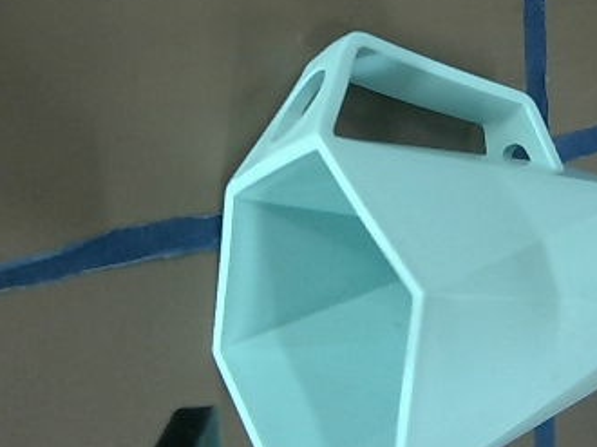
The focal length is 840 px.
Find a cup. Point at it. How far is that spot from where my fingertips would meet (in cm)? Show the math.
Where the fingertips would meet: pixel (471, 422), depth: about 16.0 cm
Cup: pixel (438, 317), depth: about 16.5 cm
Forward = object depth - fingertip depth = 16.5 - 16.0 = 0.5 cm
Right of the fingertips: about -0.6 cm
Down from the fingertips: about -1.9 cm
Straight-line distance = sqrt(forward^2 + right^2 + down^2) = sqrt(0.5^2 + (-0.6)^2 + (-1.9)^2) = 2.1 cm
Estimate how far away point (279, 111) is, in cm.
22.0
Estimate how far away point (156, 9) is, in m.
0.20
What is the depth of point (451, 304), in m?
0.17
